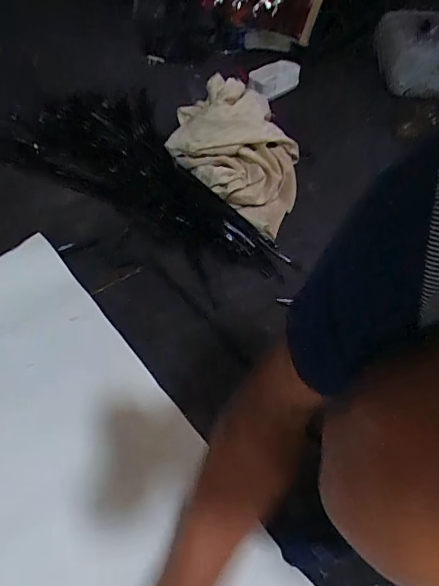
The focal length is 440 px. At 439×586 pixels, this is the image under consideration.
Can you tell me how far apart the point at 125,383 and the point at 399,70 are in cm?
94.2

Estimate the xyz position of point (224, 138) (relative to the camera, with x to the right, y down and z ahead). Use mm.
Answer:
(9, -271, 764)

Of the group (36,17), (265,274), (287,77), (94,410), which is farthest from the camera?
(287,77)

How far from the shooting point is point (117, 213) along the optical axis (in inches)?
29.60

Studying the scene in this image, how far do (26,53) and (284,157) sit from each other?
17.73 inches

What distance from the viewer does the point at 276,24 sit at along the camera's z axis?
1.060 m

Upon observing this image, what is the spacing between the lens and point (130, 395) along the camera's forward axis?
56.9 centimetres

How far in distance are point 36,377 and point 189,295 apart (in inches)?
9.26

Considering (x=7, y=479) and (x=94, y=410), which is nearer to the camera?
(x=7, y=479)

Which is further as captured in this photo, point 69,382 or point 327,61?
point 327,61

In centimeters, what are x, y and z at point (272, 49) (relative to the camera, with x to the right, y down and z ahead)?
(12.9, -59.3, 106.1)

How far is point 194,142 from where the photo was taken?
2.538 feet

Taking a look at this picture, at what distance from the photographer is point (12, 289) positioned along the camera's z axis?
1.983 feet

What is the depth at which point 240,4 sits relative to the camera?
1.074m

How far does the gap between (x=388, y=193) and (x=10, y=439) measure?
2.705 feet

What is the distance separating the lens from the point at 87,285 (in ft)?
2.100

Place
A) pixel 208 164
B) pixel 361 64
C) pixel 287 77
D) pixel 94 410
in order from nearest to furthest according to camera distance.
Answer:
pixel 94 410 → pixel 208 164 → pixel 287 77 → pixel 361 64

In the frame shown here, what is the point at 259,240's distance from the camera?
2.413 ft

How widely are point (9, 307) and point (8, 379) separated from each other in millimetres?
101

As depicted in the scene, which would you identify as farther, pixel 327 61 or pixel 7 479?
pixel 327 61

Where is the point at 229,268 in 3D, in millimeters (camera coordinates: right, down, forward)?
(15, -39, 685)

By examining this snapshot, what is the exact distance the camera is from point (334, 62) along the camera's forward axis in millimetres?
1078

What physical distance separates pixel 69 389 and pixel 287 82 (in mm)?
818
